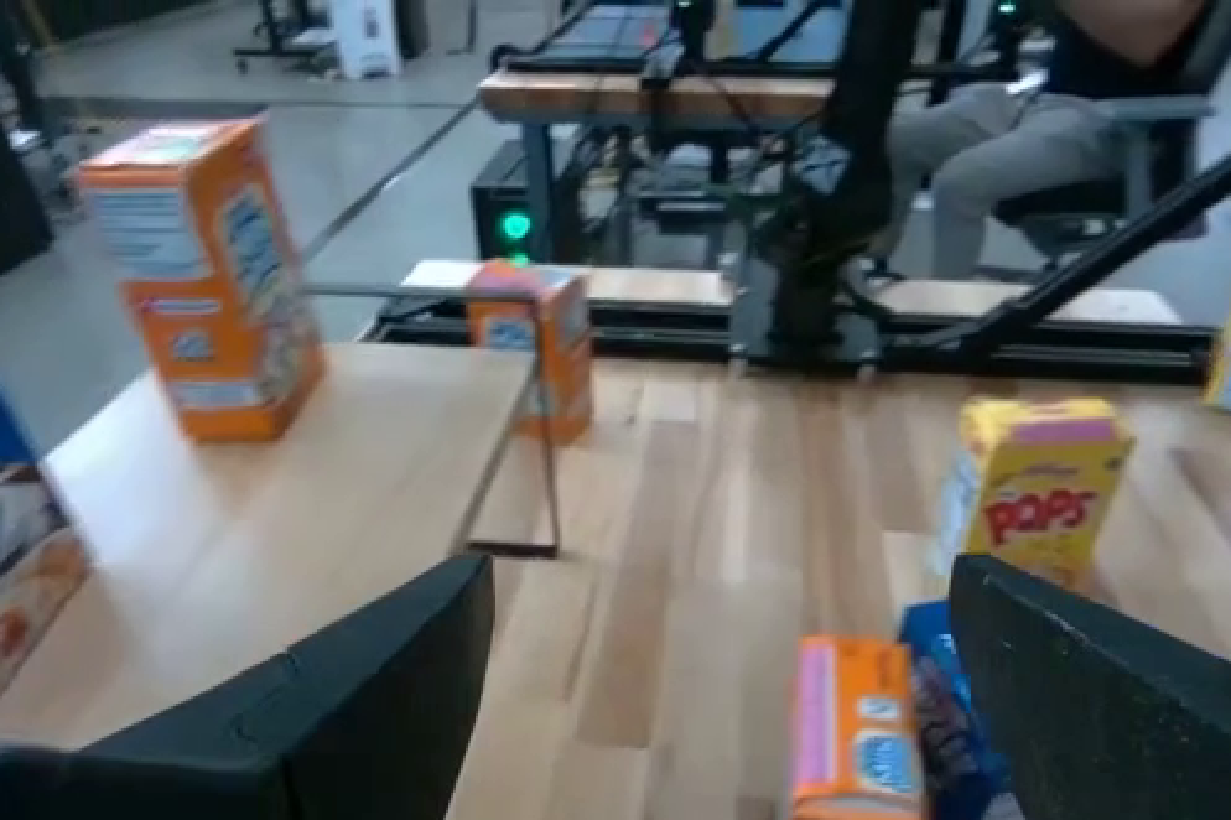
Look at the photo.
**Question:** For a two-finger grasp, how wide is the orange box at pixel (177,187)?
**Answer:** The orange box at pixel (177,187) has a width of 7.2 cm.

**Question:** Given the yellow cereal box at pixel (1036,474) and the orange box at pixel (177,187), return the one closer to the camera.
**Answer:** Weighing the yellow cereal box at pixel (1036,474) against the orange box at pixel (177,187) for camera distance, the nearer is the orange box.

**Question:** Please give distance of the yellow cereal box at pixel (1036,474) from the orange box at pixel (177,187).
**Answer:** Between the yellow cereal box at pixel (1036,474) and the orange box at pixel (177,187), the distance is 40.4 cm.

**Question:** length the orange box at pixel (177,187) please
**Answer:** At full length, the orange box at pixel (177,187) measures close to 13.1 cm.

